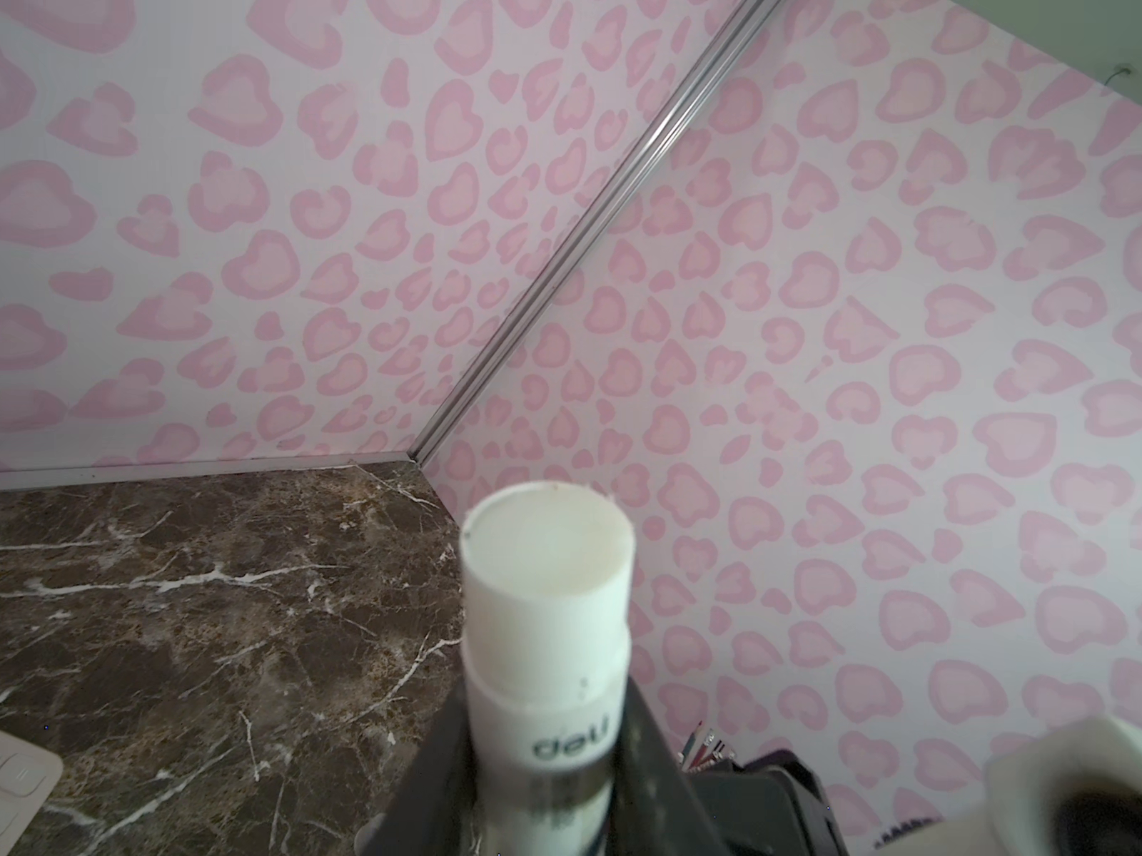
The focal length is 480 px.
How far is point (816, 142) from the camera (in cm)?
63.4
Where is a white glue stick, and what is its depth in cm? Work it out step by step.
Position in the image: (532, 700)
Opposite edges: (464, 668), (627, 668)
Size in the image = 627 - 464 = 163 px
Physical size ≈ 2.2 cm
Depth = focal length × physical size / size in the image = 480 × 2.2 / 163 = 6.5 cm
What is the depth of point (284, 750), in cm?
41.8
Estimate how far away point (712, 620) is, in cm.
69.2
